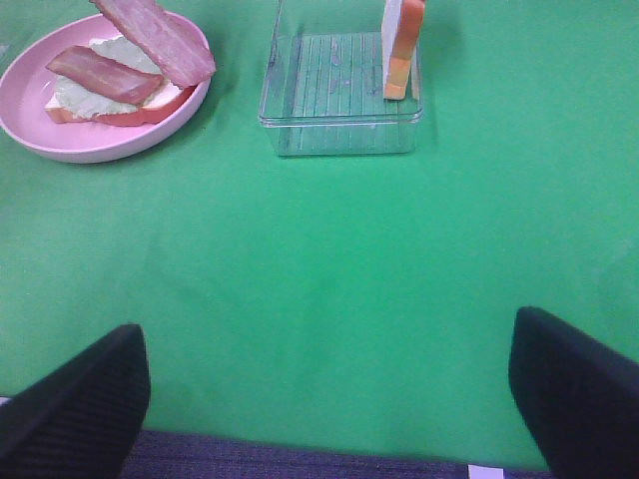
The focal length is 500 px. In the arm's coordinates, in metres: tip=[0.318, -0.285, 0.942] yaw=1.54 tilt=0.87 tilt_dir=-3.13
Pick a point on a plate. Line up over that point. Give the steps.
Plate: at (90, 142)
Where the gripper would land: (327, 439)
Error right in the image ≈ -0.213 m
Error up in the image ≈ 0.255 m
Image right, in the arm's axes = (cos(yaw), sin(yaw)) = (cos(1.54), sin(1.54)) = (0.031, 1.000)
Image up, in the arm's axes = (-sin(yaw), cos(yaw)) = (-1.000, 0.031)
Move = error right × image right + error up × image up = -0.213 × (0.031, 1.000) + 0.255 × (-1.000, 0.031) = (-0.262, -0.205) m
Target = tip + move = (0.318, -0.285) + (-0.262, -0.205) = (0.056, -0.490) m
Length of the move = √((-0.262)² + (-0.205)²) = 0.333 m
Lined up before the move (within 0.02 m)? 0.333 ≥ 0.02, so no
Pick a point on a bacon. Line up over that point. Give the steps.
Bacon: at (103, 75)
Where the gripper would land: (327, 439)
Error right in the image ≈ -0.203 m
Error up in the image ≈ 0.311 m
Image right, in the arm's axes = (cos(yaw), sin(yaw)) = (cos(1.54), sin(1.54)) = (0.031, 1.000)
Image up, in the arm's axes = (-sin(yaw), cos(yaw)) = (-1.000, 0.031)
Move = error right × image right + error up × image up = -0.203 × (0.031, 1.000) + 0.311 × (-1.000, 0.031) = (-0.317, -0.193) m
Target = tip + move = (0.318, -0.285) + (-0.317, -0.193) = (0.001, -0.478) m
Length of the move = √((-0.317)² + (-0.193)²) = 0.371 m
Lined up before the move (within 0.02 m)? 0.371 ≥ 0.02, so no
